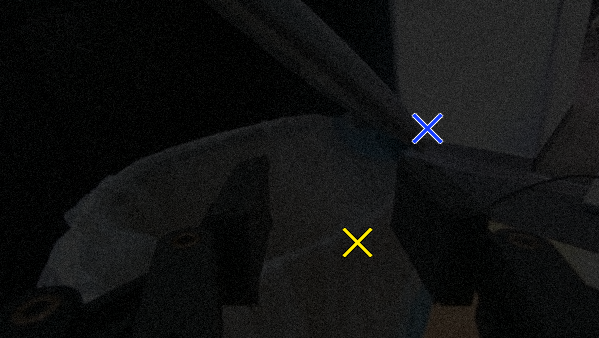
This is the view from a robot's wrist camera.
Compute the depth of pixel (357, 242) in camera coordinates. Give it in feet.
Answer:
0.5
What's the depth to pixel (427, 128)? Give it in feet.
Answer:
6.2
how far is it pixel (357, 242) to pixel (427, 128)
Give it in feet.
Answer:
6.2
